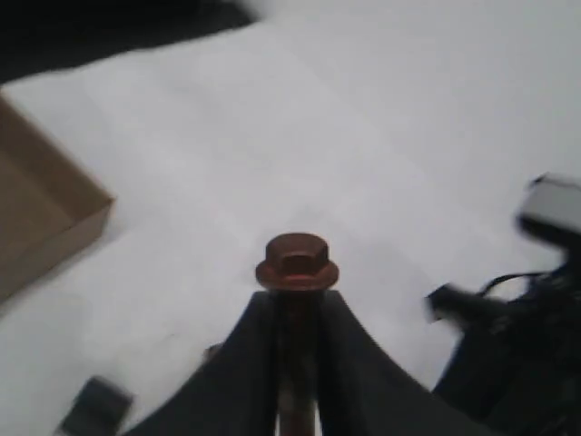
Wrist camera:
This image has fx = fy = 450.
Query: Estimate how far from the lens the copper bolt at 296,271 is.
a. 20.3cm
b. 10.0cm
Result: b.
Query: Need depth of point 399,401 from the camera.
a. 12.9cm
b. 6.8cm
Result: b.
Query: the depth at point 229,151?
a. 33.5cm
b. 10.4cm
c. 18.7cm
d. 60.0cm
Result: d.
